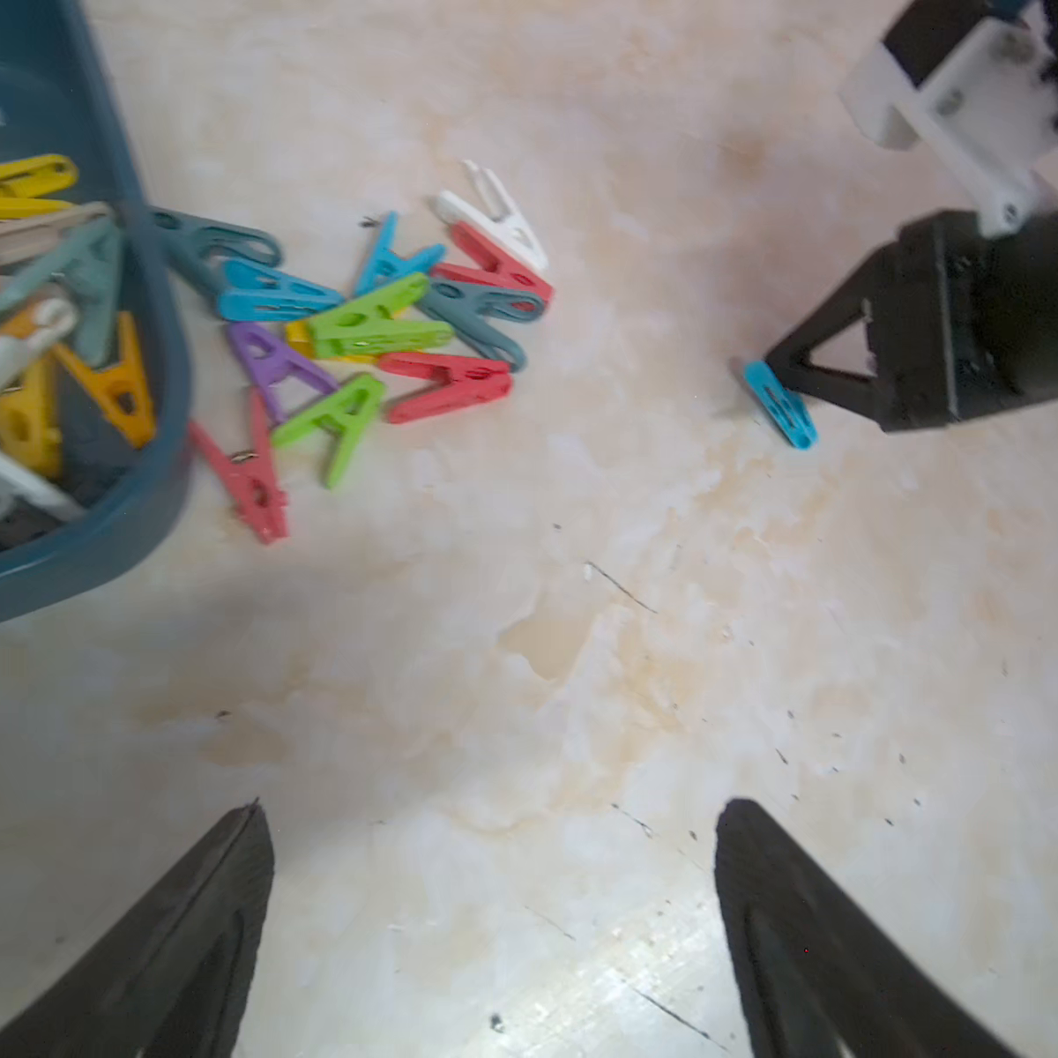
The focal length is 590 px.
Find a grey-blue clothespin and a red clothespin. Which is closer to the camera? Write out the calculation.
Grey-blue clothespin: pixel (458, 302), depth ≈ 25.7 cm
Red clothespin: pixel (246, 475), depth ≈ 21.1 cm
Comparison: 21.1 < 25.7
Closer to the camera: red clothespin
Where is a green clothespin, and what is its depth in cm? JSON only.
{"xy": [340, 413], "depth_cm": 23.2}
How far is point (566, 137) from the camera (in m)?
0.335
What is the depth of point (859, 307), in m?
0.245
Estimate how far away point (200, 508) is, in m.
0.215
